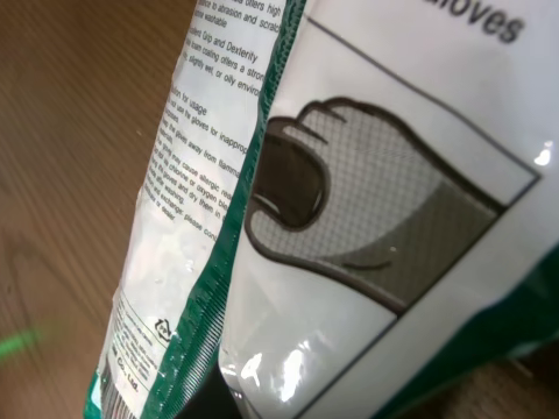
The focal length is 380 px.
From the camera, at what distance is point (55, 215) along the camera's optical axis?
0.194 meters

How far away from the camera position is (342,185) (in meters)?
0.064

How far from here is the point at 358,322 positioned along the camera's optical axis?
6.3cm

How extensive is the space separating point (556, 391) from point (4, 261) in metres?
0.287

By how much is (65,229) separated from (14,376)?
0.142 m

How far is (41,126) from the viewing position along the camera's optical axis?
0.630ft

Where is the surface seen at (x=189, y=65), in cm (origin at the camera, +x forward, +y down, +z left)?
(12.3, -4.7, 3.0)

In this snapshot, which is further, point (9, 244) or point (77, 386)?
point (9, 244)

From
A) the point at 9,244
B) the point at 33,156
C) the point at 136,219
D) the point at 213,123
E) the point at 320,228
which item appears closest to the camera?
the point at 320,228

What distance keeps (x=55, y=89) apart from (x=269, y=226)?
6.54 inches

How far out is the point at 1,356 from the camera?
0.260 meters

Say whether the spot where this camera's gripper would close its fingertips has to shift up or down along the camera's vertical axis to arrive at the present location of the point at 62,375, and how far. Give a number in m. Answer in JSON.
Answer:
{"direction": "down", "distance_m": 0.062}

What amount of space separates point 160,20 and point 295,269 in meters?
0.114

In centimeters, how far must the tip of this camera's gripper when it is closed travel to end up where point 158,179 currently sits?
7.0

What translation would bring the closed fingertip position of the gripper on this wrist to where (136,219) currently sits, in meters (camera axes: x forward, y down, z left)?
(0.047, -0.031, 0.050)

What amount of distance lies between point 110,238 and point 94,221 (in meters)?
0.013

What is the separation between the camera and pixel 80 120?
0.171 m

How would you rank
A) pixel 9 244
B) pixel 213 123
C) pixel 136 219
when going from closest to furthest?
1. pixel 213 123
2. pixel 136 219
3. pixel 9 244

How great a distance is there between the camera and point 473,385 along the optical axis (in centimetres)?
9.2

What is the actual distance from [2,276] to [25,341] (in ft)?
0.152

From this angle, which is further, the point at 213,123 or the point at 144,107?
the point at 144,107

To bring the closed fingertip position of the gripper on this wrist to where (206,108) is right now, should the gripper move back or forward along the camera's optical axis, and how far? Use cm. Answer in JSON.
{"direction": "forward", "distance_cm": 2.4}

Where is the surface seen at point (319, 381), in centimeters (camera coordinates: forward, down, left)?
(6.3, 2.9, -0.7)

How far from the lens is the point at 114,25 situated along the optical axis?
150 millimetres

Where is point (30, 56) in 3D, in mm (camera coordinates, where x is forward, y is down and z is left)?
(189, -80, 130)

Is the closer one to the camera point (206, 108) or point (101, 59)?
point (206, 108)

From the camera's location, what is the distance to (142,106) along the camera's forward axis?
14.6 cm
